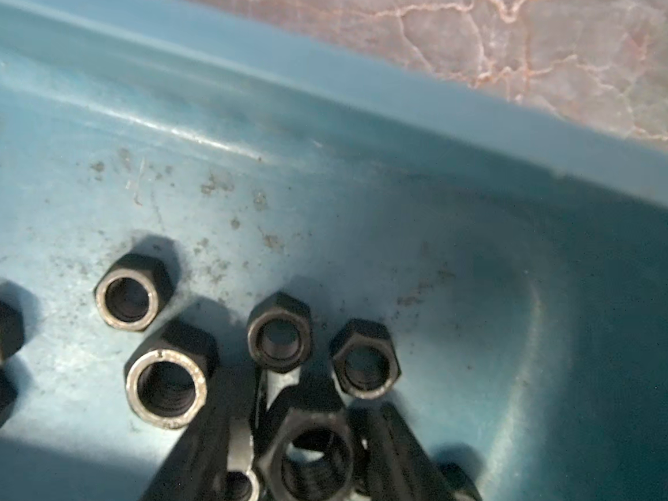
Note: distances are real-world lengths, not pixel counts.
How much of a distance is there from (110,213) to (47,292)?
0.100 feet

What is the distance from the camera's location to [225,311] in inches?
4.42

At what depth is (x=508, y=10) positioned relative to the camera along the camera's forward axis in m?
0.101

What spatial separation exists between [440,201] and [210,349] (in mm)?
75

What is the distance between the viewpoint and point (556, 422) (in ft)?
0.414

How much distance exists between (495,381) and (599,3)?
0.332 ft

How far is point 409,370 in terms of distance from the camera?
0.123 meters

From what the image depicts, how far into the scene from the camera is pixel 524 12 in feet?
0.334

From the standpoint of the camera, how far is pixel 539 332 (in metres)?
0.125

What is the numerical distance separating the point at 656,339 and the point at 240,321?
9.9 cm

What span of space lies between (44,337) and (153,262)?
43mm

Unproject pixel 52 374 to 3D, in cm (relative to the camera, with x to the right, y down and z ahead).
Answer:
(-8.7, 3.5, 11.3)

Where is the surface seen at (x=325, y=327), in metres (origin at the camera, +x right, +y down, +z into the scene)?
(-0.003, 0.020, 0.116)

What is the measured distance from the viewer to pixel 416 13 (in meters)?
0.099

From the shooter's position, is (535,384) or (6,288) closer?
(6,288)

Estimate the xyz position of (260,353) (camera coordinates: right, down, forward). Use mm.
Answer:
(-21, 26, 108)

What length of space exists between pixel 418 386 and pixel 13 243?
4.94 inches

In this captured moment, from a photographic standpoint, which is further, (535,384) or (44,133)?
(535,384)

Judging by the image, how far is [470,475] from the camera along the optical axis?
0.134 meters

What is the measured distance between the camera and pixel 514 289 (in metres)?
0.120

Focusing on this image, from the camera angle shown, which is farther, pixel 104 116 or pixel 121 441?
pixel 121 441
